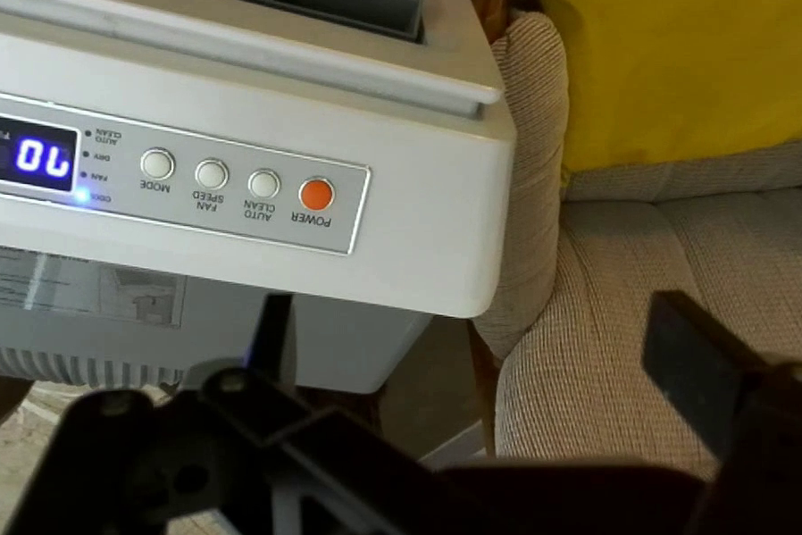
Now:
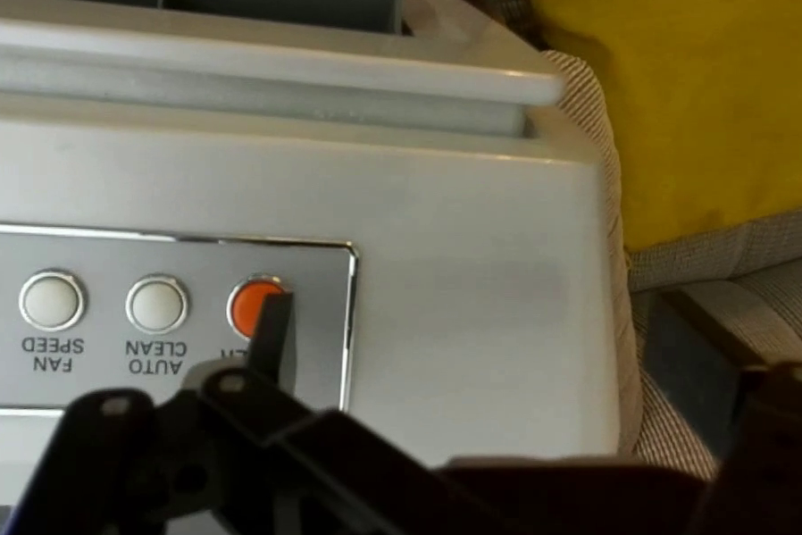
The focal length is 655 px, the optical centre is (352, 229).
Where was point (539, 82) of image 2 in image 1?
[488, 92]
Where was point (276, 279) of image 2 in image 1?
[325, 180]
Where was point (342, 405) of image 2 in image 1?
[349, 249]
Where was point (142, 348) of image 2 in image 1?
[252, 205]
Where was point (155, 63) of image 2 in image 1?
[278, 53]
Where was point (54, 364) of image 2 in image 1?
[207, 206]
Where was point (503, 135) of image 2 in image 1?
[463, 116]
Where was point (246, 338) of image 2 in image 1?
[305, 207]
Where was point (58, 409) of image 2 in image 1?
[205, 229]
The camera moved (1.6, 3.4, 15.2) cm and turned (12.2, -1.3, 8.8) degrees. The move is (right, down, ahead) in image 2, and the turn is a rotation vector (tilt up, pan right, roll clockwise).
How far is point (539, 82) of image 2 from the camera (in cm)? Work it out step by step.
In image 1: (488, 92)
Lens distortion: small
With the camera's turn undone = (488, 92) rotated by (-12.2, 1.3, -8.8) degrees = (488, 213)
Shift in y = 213 − 82 = 131 px
Pixels from centre = 213 − 229 = -16 px
Depth = (focal length × move down − pixels from centre × move ahead) / shift = (655 × 3.4 − (-16) × 15.2) / 131 = (2227 − (-243.2)) / 131 = 2470.2 / 131 = 18.9 cm
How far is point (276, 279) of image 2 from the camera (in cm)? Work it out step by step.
In image 1: (325, 180)
Lens distortion: small
With the camera's turn undone = (325, 180) rotated by (-12.2, 1.3, -8.8) degrees = (343, 323)
Shift in x = 343 − 276 = 67 px
Pixels from centre = 343 − 352 = -9 px
Depth = (focal length × move right − pixels from centre × move ahead) / shift = (655 × 1.6 − (-9) × 15.2) / 67 = (1048 − (-136.8)) / 67 = 1184.8 / 67 = 17.7 cm
